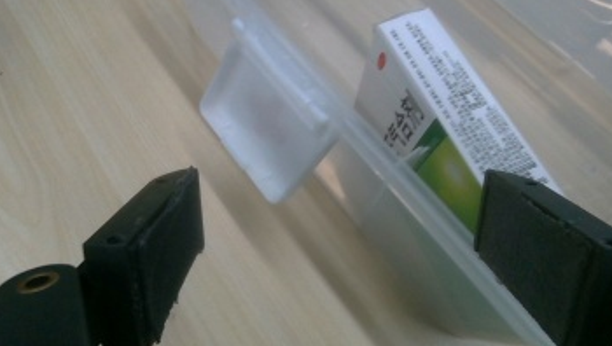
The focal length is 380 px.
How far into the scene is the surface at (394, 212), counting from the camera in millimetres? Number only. 178
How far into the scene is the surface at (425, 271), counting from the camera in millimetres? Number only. 190
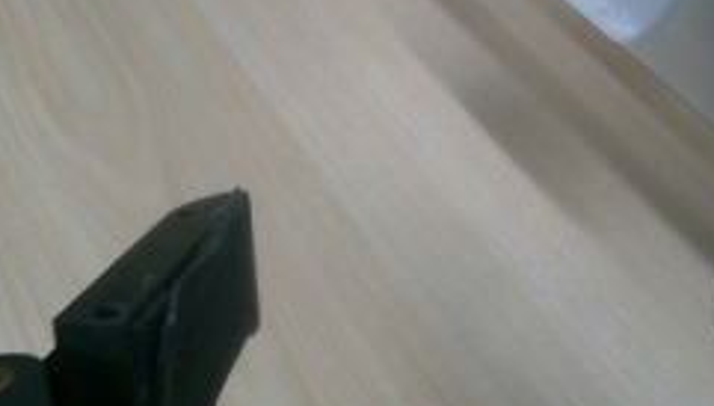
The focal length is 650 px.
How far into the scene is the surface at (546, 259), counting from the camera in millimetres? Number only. 176
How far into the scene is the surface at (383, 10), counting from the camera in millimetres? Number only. 224
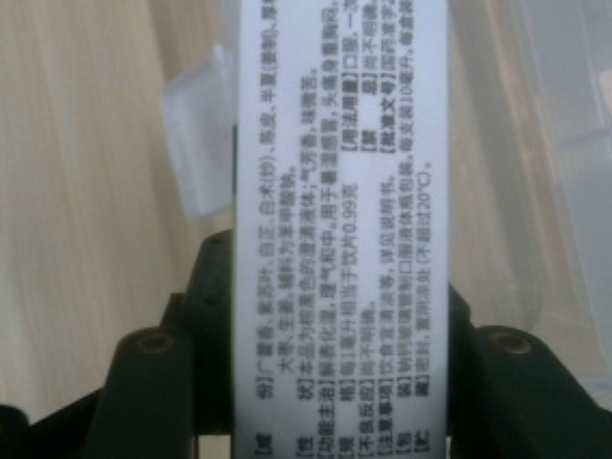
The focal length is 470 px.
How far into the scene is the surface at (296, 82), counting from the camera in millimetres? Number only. 68
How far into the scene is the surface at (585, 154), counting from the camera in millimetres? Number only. 333
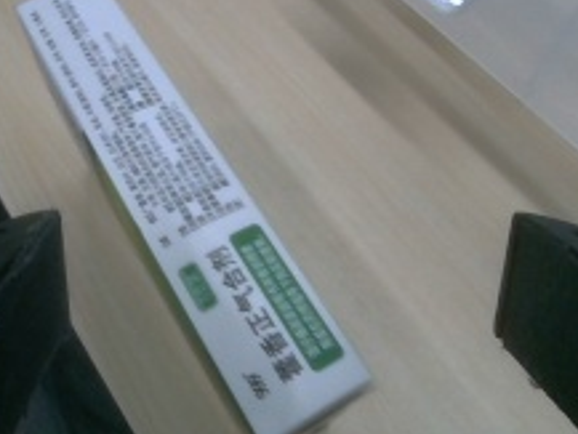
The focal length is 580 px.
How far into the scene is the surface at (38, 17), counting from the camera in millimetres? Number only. 158
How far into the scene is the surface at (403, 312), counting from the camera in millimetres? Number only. 227
